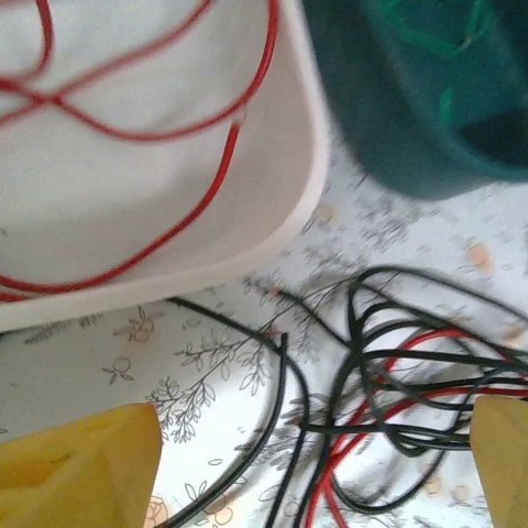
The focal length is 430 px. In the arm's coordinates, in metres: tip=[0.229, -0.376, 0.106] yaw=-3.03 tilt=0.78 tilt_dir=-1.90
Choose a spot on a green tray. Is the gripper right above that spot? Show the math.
Green tray: at (393, 121)
Spot straight below the gripper: (228, 397)
Offset right in the picture ≈ 0.051 m
Offset up in the picture ≈ 0.106 m
Picture right, in the arm's axes = (cos(yaw), sin(yaw)) = (cos(-3.03), sin(-3.03)) = (-0.994, -0.111)
Picture up, in the arm's axes = (-sin(yaw), cos(yaw)) = (0.111, -0.994)
Move = offset right × picture right + offset up × picture up = 0.051 × (-0.994, -0.111) + 0.106 × (0.111, -0.994) = (-0.039, -0.111) m
New position = tip + move = (0.229, -0.376) + (-0.039, -0.111) = (0.190, -0.487) m
Length of the move = √((-0.039)² + (-0.111)²) = 0.118 m
Lined up (within 0.02 m)? 0.118 ≥ 0.02, so no
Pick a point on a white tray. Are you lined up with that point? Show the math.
White tray: at (310, 176)
Spot straight below the gripper: (228, 397)
Offset right in the picture ≈ 0.009 m
Offset up in the picture ≈ 0.068 m
Picture right, in the arm's axes = (cos(yaw), sin(yaw)) = (cos(-3.03), sin(-3.03)) = (-0.994, -0.111)
Picture up, in the arm's axes = (-sin(yaw), cos(yaw)) = (0.111, -0.994)
Move = offset right × picture right + offset up × picture up = 0.009 × (-0.994, -0.111) + 0.068 × (0.111, -0.994) = (-0.001, -0.069) m
New position = tip + move = (0.229, -0.376) + (-0.001, -0.069) = (0.228, -0.445) m
Length of the move = √((-0.001)² + (-0.069)²) = 0.069 m
Lined up (within 0.02 m)? 0.069 ≥ 0.02, so no
